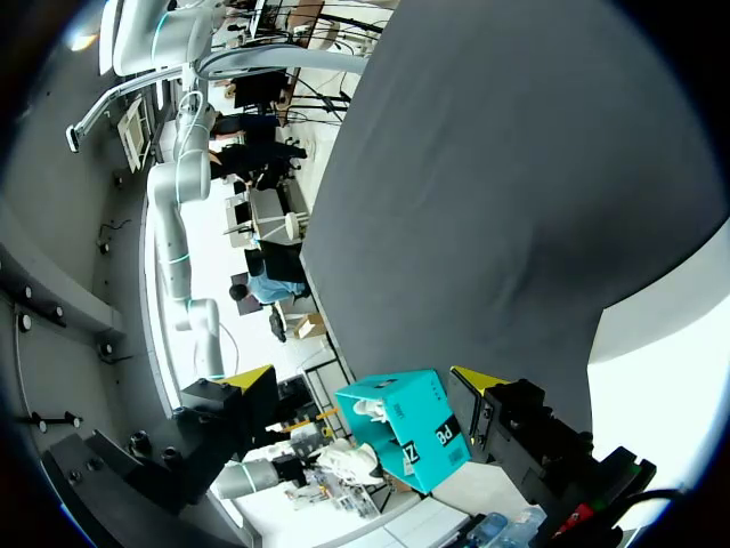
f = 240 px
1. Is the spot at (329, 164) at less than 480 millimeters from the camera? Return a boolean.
false
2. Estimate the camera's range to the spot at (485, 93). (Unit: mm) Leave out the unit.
240
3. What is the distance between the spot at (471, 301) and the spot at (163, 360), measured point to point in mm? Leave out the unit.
3505
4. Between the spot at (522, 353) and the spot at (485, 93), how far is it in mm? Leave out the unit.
407
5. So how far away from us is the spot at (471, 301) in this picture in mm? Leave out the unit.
390
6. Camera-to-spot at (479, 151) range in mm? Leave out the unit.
294
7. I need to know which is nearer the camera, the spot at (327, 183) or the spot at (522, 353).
spot at (522, 353)
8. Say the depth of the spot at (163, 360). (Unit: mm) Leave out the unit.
2224
